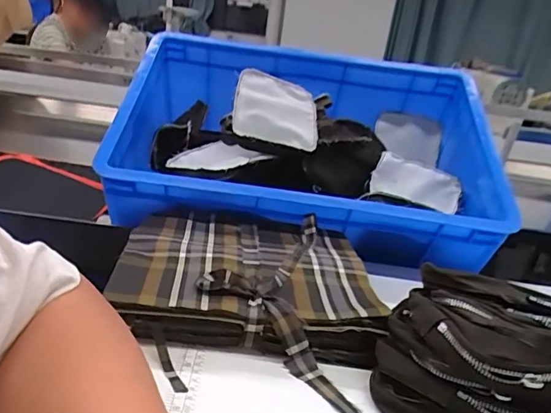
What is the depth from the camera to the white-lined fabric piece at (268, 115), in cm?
66.1
